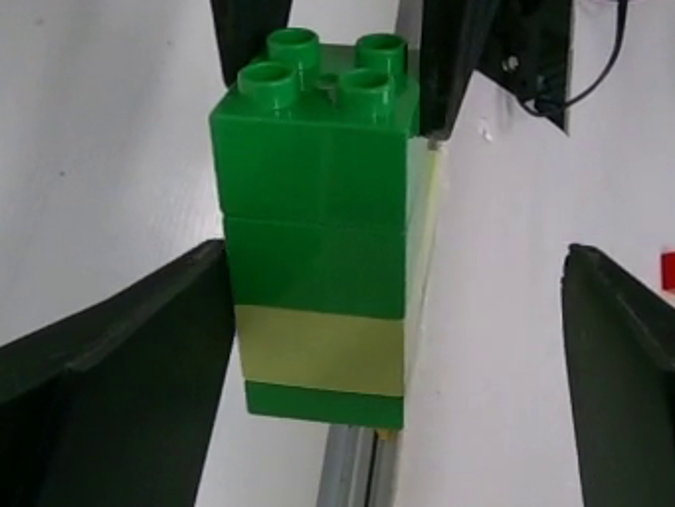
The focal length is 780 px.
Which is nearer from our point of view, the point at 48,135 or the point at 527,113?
the point at 48,135

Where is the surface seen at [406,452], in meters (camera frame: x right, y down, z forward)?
(0.039, 0.109, 0.440)

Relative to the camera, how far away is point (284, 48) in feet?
0.442

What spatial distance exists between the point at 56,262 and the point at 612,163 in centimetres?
44.3

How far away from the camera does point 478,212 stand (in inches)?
19.92

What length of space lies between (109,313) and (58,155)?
0.270 m

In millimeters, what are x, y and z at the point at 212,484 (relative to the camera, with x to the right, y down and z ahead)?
(-56, 105, 377)

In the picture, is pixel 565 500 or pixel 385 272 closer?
pixel 385 272

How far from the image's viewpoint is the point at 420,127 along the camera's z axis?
13.8cm

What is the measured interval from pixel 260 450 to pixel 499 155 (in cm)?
25.8

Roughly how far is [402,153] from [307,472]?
312mm

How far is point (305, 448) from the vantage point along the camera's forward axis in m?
0.409

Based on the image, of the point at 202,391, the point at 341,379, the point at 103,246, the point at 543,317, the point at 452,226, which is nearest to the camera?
the point at 202,391

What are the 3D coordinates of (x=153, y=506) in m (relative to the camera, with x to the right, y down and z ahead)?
(-0.025, 0.035, 0.114)

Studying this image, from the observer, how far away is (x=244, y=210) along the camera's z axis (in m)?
0.133

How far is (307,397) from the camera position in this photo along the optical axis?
159 millimetres

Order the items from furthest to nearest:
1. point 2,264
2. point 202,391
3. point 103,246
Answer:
point 103,246 > point 2,264 > point 202,391

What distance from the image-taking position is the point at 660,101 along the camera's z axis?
0.684 m

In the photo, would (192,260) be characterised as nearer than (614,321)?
No

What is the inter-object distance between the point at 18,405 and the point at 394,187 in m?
0.066

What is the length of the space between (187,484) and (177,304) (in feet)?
0.097

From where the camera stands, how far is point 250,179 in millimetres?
129

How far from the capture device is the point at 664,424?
0.079 meters
